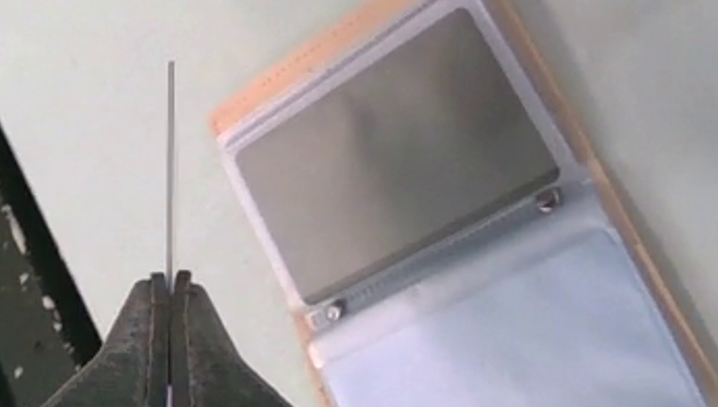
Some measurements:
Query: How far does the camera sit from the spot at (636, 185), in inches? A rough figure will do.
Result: About 10 in.
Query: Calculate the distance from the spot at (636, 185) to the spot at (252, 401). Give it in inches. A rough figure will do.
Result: Close to 7 in.
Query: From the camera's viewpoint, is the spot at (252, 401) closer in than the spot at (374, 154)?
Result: Yes
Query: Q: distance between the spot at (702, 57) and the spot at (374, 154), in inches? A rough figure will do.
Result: My estimate is 3 in.
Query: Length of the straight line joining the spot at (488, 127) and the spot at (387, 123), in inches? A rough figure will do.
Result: Just about 1 in.
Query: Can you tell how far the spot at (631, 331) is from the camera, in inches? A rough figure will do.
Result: 9 in from the camera.
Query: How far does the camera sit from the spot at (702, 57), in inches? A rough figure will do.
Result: 10 in, roughly.
